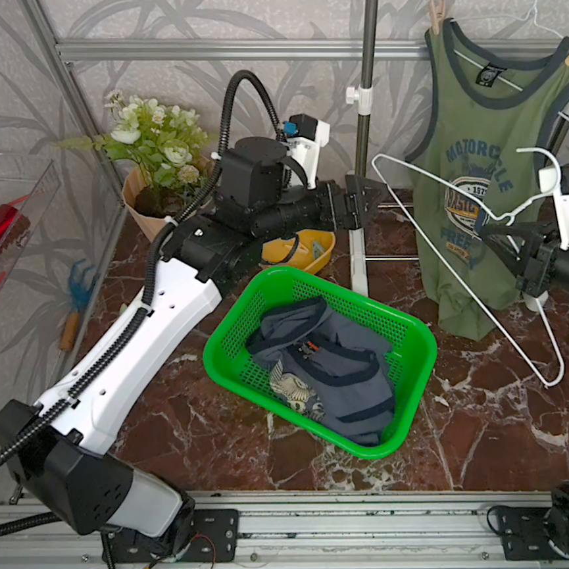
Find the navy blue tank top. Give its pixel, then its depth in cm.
(336, 370), 81.4 cm
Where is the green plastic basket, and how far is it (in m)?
(410, 343), 0.885 m
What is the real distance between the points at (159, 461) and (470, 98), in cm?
82.7
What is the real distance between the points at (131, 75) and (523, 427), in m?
1.033
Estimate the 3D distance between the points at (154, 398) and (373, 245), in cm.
55.7
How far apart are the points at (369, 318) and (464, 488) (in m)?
0.323
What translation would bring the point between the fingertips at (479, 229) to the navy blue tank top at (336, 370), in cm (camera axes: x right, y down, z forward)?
-17.9, 23.6, 20.2
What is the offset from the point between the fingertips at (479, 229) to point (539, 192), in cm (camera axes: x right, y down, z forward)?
4.2, -4.0, -7.6
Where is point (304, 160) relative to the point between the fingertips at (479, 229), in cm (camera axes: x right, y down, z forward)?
-22.2, -8.8, 0.7
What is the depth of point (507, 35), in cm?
97.0
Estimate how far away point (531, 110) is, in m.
0.741
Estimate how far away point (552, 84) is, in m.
0.708
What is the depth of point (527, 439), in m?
0.849
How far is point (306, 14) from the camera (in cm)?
93.0
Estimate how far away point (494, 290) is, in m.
0.934
